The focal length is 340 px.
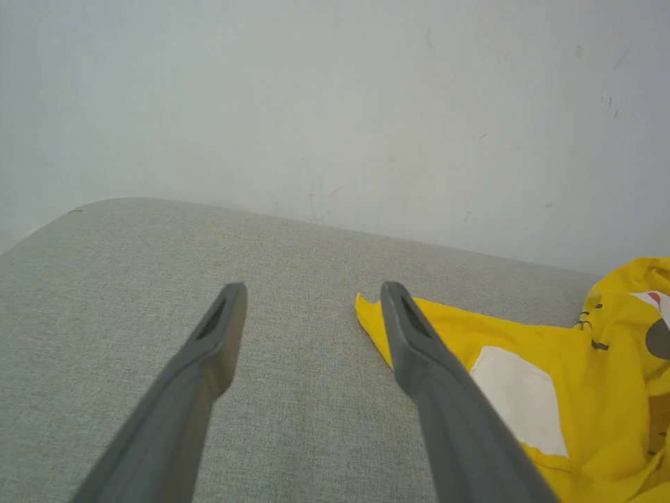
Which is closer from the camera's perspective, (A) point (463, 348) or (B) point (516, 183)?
(A) point (463, 348)

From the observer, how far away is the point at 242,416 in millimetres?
194

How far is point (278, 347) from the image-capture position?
0.238m

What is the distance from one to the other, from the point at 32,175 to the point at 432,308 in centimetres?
68.2

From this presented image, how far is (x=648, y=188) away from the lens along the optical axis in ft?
1.853

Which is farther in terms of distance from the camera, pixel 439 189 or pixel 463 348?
pixel 439 189

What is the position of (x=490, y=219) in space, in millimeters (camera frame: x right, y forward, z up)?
(266, 598, 56)

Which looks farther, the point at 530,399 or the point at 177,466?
the point at 530,399

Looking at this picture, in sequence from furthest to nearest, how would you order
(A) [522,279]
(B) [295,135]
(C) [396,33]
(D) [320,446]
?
(B) [295,135]
(C) [396,33]
(A) [522,279]
(D) [320,446]

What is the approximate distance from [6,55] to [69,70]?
94mm

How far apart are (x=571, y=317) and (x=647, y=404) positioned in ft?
0.419

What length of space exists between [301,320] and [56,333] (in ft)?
0.546

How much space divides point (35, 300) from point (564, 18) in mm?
649

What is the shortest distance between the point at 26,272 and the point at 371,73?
45.1 centimetres

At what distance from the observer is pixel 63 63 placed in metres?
0.460

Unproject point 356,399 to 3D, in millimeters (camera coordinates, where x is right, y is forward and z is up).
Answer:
(12, 213, -90)

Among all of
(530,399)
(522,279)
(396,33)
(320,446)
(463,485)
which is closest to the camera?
(463,485)

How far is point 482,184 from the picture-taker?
562 millimetres

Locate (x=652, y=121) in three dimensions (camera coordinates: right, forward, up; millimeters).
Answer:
(475, 502, 194)

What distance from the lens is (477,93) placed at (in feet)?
1.586

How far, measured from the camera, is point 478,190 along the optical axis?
56.9 cm

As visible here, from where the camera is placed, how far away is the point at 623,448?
188 millimetres

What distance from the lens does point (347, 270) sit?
1.096ft
